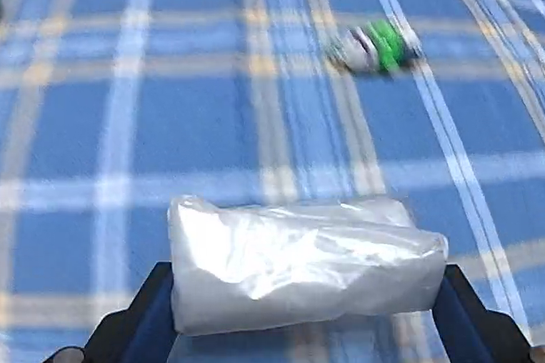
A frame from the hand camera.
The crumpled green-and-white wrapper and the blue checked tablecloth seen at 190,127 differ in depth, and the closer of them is the blue checked tablecloth.
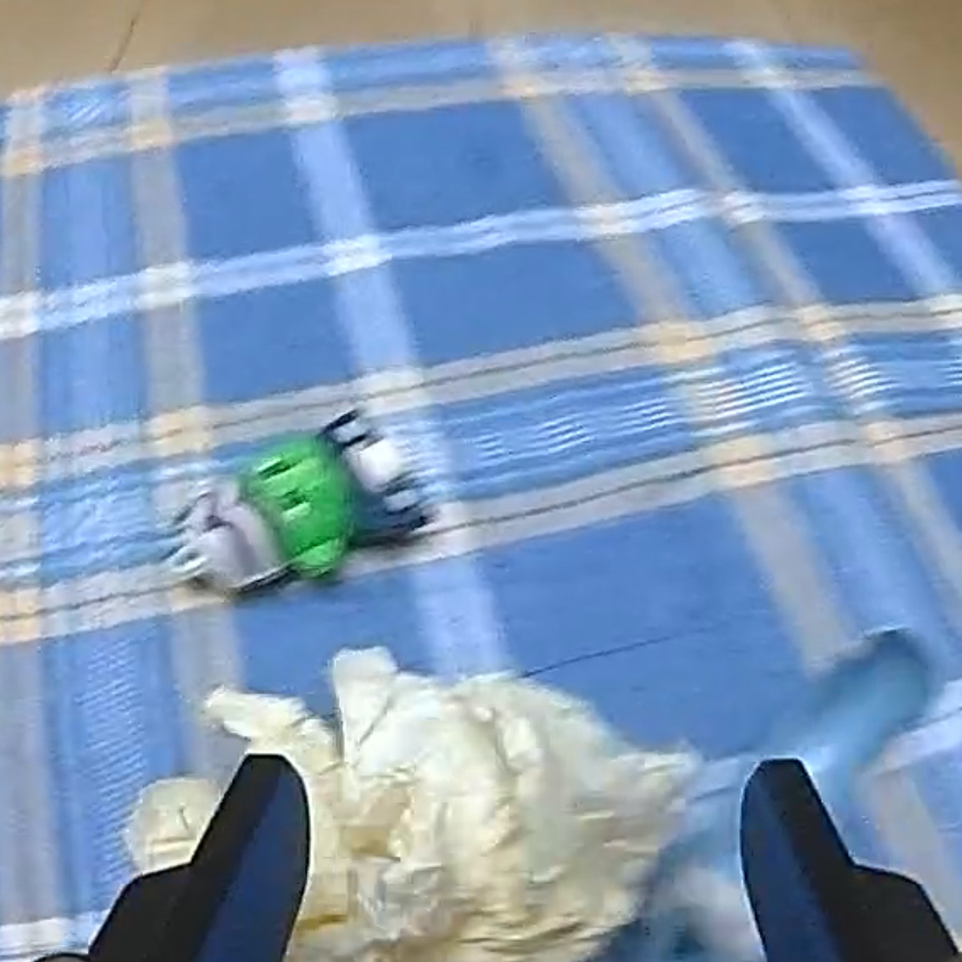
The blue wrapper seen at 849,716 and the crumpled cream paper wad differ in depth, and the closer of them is the crumpled cream paper wad.
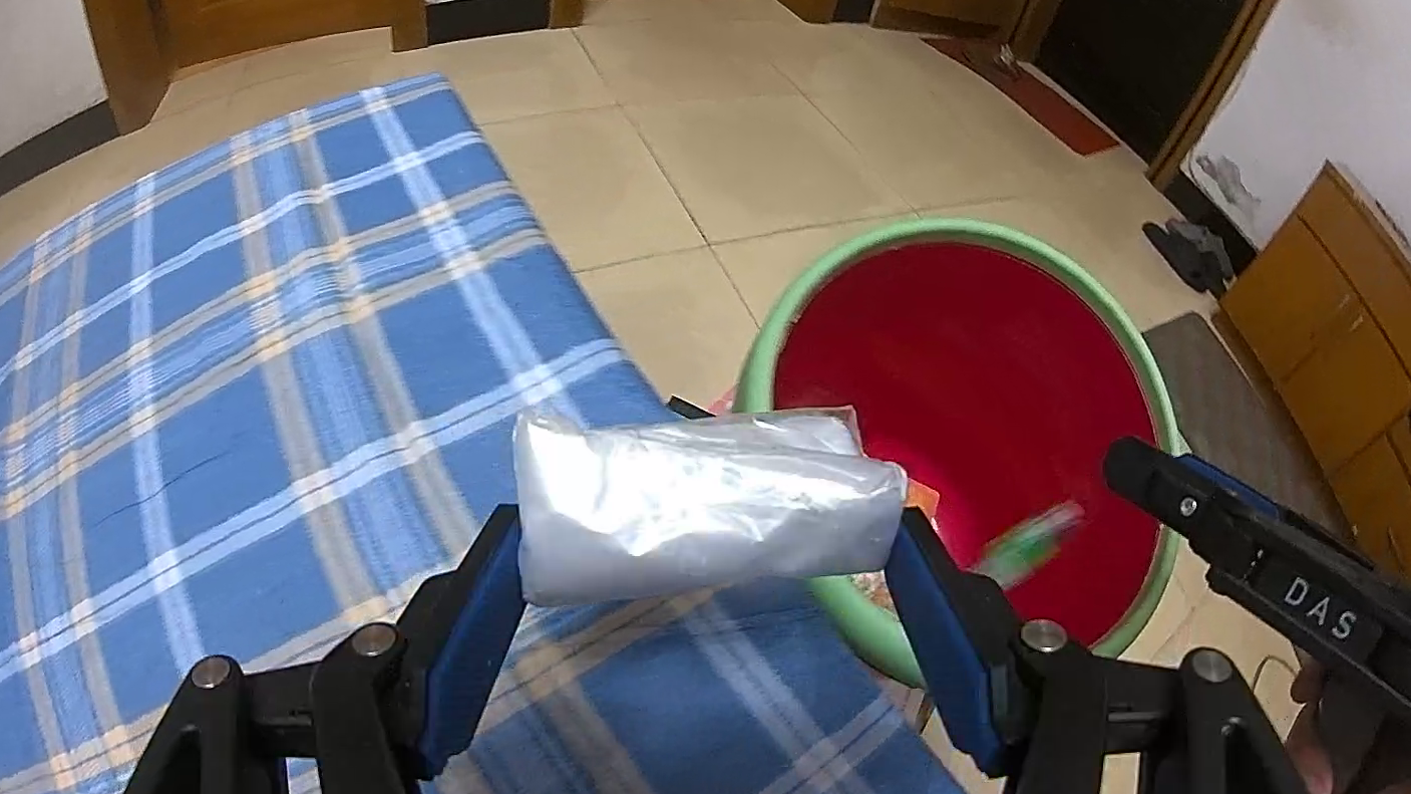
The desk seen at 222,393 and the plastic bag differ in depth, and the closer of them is the plastic bag.
